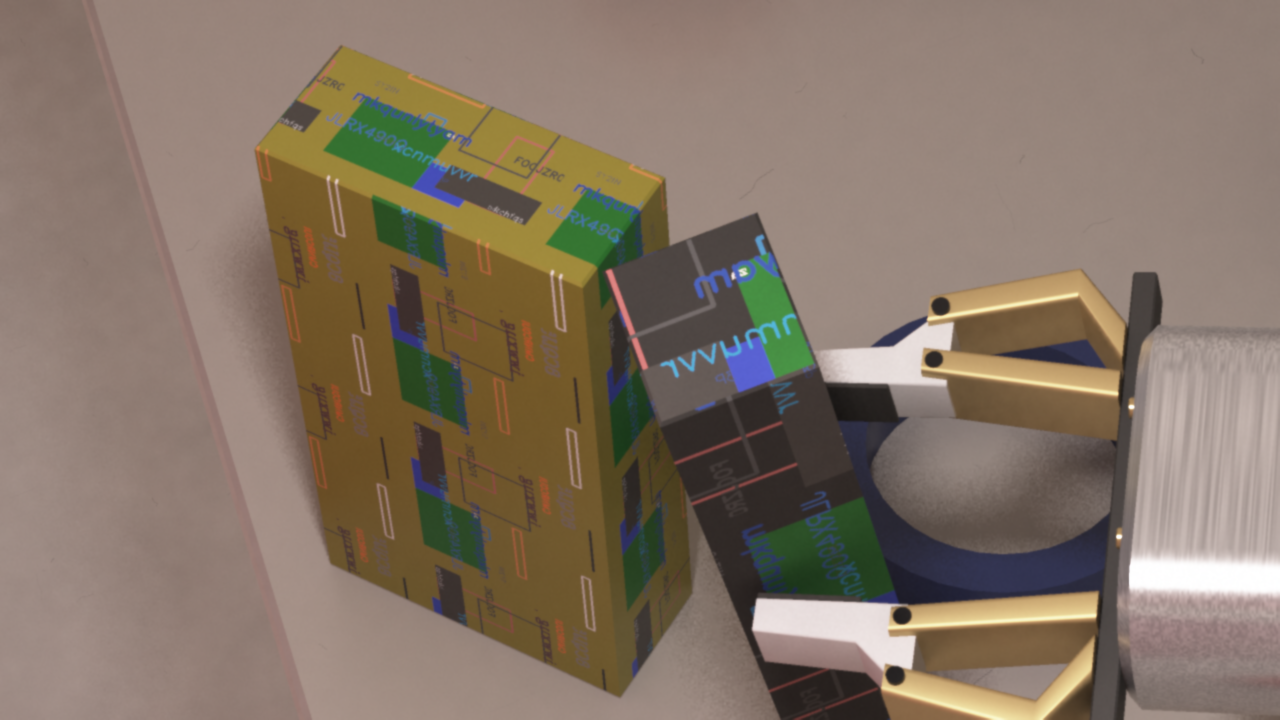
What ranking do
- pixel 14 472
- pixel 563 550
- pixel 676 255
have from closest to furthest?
pixel 676 255 < pixel 563 550 < pixel 14 472

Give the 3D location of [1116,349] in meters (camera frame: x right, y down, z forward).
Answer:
(0.113, -0.002, 0.964)

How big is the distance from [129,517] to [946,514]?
3.708 feet

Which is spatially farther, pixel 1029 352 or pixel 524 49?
pixel 524 49

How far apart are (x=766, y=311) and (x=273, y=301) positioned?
0.352m

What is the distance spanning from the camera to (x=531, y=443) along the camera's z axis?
105.1 cm

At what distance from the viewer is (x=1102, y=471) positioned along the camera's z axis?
116.6 centimetres

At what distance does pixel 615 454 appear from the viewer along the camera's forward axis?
1.049 metres

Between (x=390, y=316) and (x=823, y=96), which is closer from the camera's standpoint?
(x=390, y=316)

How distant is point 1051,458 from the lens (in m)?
1.170

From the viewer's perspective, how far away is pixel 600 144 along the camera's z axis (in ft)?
4.111

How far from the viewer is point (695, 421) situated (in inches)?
35.04

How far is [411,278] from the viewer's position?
3.357 ft

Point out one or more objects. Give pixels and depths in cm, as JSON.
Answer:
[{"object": "box", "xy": [476, 365], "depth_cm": 103.7}]

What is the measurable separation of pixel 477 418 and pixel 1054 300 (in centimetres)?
16.6

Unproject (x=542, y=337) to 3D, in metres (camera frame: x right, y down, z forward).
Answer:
(-0.024, -0.006, 1.011)

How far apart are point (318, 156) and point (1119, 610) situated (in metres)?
0.238

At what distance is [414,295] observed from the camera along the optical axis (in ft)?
3.374
